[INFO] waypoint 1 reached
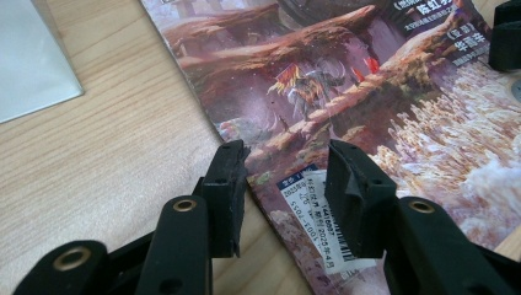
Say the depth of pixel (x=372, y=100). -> around 12.3 centimetres
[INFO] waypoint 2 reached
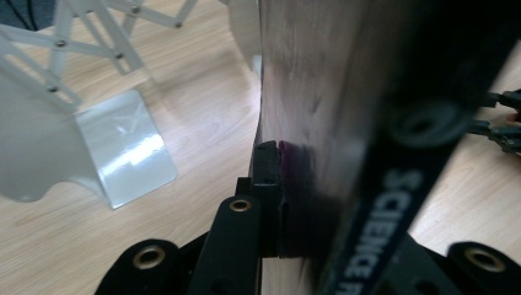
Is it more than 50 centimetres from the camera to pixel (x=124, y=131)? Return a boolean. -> false
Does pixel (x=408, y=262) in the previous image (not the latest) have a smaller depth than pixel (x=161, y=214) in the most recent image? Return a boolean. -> true
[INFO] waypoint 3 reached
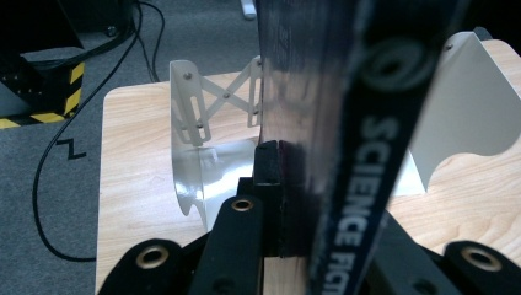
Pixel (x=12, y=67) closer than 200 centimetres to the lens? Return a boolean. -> true
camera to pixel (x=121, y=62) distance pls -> around 128.1 centimetres
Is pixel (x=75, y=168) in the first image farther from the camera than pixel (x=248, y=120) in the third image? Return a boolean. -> false
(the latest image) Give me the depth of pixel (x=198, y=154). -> around 39.4 centimetres
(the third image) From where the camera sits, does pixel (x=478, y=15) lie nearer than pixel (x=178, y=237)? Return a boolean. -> false
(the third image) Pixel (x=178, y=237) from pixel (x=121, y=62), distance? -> around 122.0 centimetres
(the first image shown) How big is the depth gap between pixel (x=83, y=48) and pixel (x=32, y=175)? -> around 2.9 centimetres
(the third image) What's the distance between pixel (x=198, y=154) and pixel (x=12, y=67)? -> around 113.2 centimetres
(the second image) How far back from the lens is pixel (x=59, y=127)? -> around 33.3 centimetres
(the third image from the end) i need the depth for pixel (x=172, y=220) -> around 6.2 centimetres
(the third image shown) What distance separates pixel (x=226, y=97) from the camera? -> around 32.7 centimetres
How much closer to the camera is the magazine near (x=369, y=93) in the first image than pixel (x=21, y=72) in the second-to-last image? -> 12.7 centimetres
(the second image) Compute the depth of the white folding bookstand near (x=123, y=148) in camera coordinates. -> around 33.4 centimetres
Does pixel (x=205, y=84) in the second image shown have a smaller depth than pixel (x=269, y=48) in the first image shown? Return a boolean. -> false
